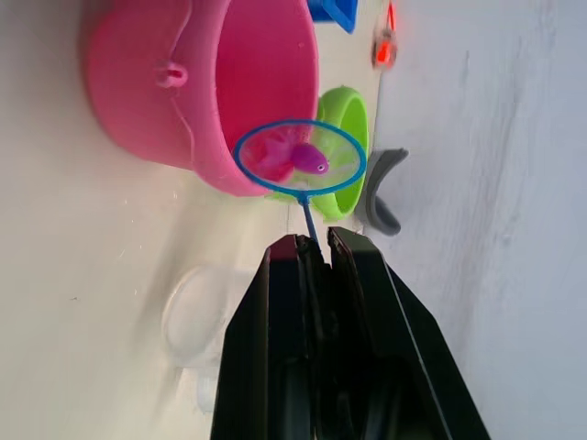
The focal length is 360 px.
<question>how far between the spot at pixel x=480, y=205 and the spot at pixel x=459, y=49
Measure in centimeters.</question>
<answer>30.4cm.</answer>
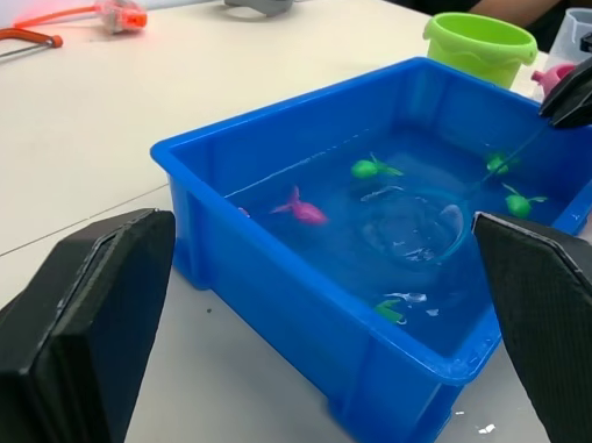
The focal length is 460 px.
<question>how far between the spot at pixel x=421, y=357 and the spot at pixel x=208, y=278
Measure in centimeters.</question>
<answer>14.7cm.</answer>
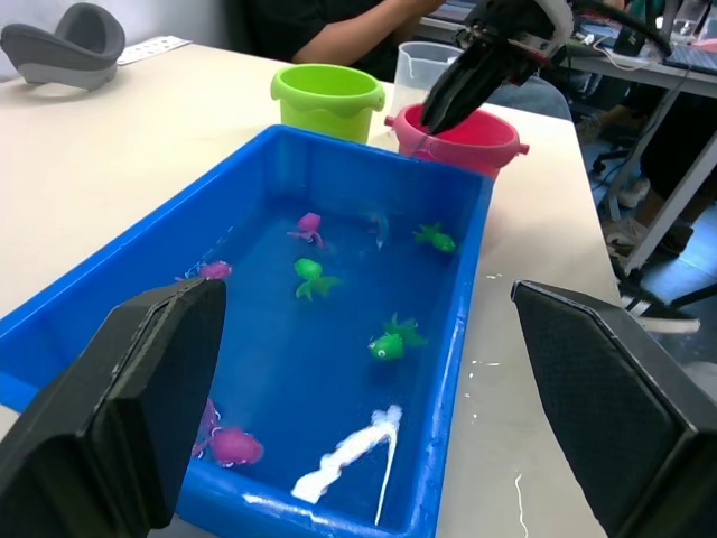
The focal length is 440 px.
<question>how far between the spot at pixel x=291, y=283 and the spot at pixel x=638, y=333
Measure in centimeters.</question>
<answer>27.7cm.</answer>
